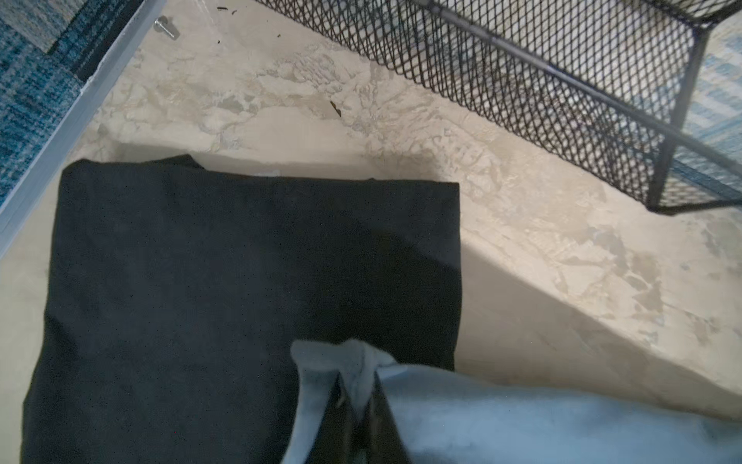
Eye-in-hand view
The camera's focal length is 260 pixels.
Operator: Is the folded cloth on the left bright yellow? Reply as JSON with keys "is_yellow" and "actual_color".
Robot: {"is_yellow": false, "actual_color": "black"}
Operator: Give the sideways, vertical and forward/back distances from the fingertips to the loose bolt near (x=166, y=28).
Robot: 6.0 in to the left / 5.0 in up / 7.8 in forward
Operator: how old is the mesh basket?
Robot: can't tell from a photo
Operator: What distance lies between the folded black t-shirt near (x=201, y=281) and the tips of the gripper?
Robot: 4.7 in
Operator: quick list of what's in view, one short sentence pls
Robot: There's a folded dark cloth, a light blue cloth, a black mesh container, a small metal piece and some blue patterned material on a beige mottled surface.
